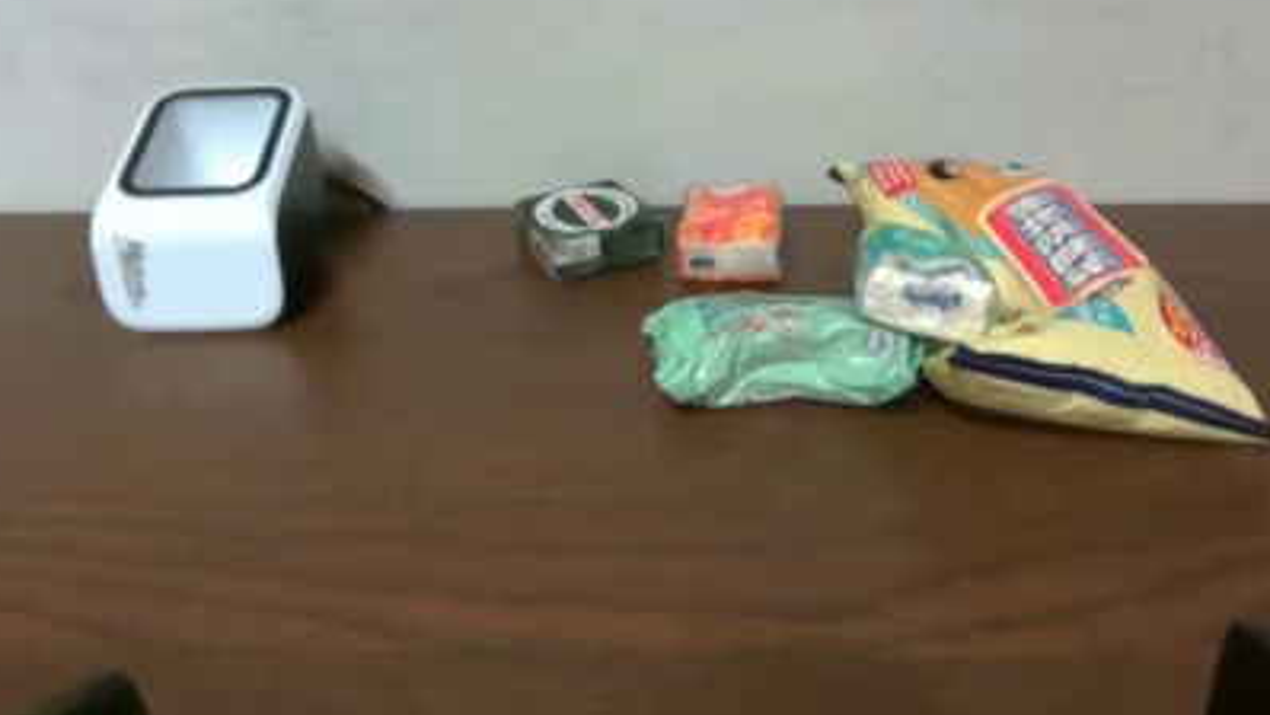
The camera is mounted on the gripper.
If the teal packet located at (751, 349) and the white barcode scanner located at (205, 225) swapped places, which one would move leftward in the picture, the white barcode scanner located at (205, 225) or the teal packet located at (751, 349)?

the teal packet

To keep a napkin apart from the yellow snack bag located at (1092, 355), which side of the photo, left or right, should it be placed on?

left

